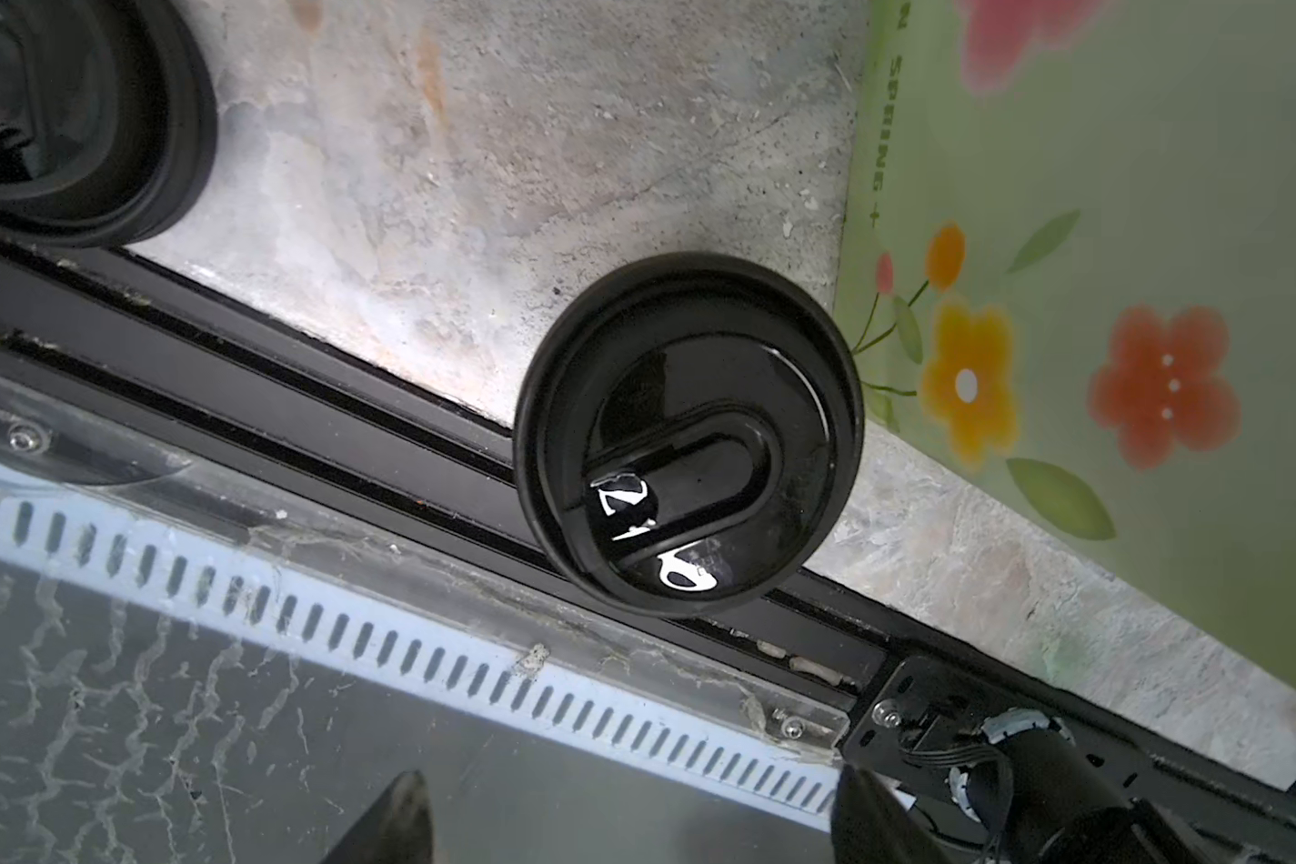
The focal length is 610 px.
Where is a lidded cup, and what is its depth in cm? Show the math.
Pixel: (688, 433)
Edges: (516, 414), (859, 457)
Span in pixels = sqrt((859 - 516)^2 + (457 - 414)^2) = 346 px
Physical span ≈ 8.5 cm
Depth = focal length * physical span / span in pixels = 610 * 8.5 / 346 = 15.0 cm
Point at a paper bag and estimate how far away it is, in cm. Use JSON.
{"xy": [1152, 201], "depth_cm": 11.5}
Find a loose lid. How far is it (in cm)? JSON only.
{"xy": [17, 77], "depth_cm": 17.5}
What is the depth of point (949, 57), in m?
0.17
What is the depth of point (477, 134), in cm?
22.0
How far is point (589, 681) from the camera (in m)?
0.30
